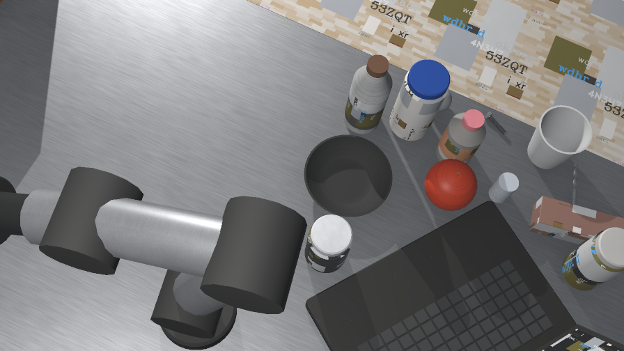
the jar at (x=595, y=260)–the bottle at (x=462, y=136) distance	248 mm
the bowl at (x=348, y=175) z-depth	1153 mm
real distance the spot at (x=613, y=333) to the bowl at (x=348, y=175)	449 mm
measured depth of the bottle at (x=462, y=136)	1095 mm
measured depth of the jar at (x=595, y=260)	1020 mm
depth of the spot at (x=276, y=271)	700 mm
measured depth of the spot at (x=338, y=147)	1159 mm
